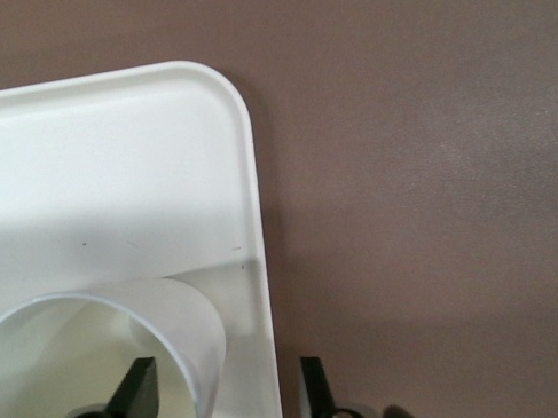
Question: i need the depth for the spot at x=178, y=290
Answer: 18.8 cm

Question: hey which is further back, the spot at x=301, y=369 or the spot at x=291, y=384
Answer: the spot at x=291, y=384

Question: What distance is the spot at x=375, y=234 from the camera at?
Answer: 20.0 cm

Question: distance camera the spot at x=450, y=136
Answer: 19.7 cm

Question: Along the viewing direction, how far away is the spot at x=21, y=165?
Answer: 21.1 cm

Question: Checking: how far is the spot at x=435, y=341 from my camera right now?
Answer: 19.9 cm

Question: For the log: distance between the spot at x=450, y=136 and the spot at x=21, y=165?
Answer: 20.2 cm

